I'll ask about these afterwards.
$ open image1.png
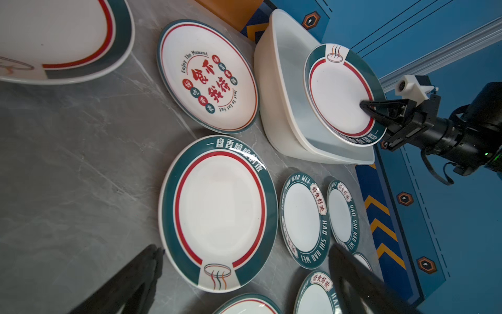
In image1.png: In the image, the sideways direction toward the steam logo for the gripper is right.
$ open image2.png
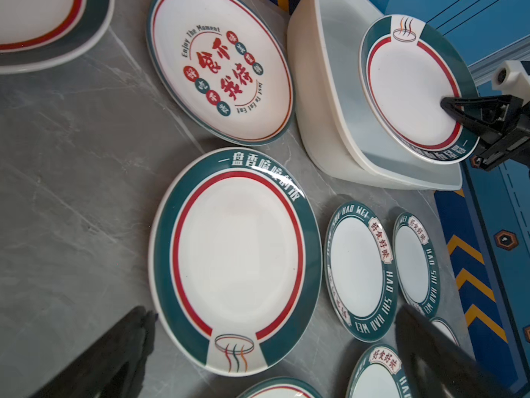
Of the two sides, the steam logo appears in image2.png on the right.
